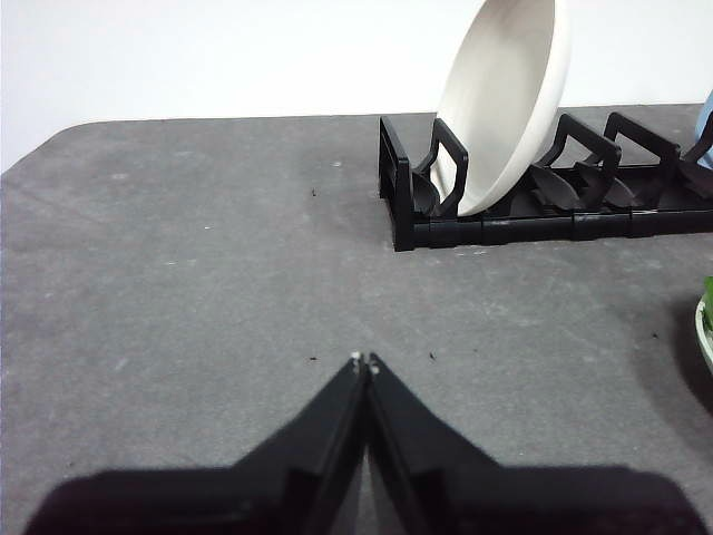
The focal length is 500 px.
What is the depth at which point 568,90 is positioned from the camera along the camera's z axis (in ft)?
2.563

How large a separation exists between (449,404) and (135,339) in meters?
0.202

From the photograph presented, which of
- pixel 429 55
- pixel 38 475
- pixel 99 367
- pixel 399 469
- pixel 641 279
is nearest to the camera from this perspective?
pixel 399 469

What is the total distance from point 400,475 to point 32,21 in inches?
32.38

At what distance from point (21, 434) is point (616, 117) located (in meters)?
0.520

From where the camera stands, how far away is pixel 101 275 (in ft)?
1.276

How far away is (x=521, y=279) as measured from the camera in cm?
38.3

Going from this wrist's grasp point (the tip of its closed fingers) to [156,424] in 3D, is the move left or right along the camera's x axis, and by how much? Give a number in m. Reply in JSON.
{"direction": "left", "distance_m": 0.110}

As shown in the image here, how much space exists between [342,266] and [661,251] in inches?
10.23

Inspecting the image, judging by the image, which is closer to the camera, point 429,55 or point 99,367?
point 99,367

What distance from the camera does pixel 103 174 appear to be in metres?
0.561

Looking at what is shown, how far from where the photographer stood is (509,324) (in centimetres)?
33.8

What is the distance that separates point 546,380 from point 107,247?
0.354 meters

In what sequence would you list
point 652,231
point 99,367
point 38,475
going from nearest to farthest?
point 38,475, point 99,367, point 652,231

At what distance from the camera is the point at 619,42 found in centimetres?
74.7

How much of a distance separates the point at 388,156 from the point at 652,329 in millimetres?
252

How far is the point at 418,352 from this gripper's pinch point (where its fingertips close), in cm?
18.8

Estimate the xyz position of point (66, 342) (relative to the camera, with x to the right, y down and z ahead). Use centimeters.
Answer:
(-19.0, 4.7, 32.4)

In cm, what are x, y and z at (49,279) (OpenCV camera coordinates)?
(-23.8, 0.8, 38.5)

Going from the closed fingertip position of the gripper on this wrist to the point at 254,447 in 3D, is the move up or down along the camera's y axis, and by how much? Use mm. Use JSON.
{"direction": "down", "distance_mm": 64}

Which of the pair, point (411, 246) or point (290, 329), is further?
point (411, 246)

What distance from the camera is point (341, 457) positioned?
9.1cm

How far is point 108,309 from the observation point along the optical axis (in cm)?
35.3

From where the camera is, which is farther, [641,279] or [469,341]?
[641,279]

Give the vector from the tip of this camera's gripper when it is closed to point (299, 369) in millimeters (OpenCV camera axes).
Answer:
(-39, 34, 170)

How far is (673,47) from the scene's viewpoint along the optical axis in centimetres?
75.5

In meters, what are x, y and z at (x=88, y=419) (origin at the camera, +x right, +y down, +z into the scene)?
(-0.148, 0.081, 0.273)
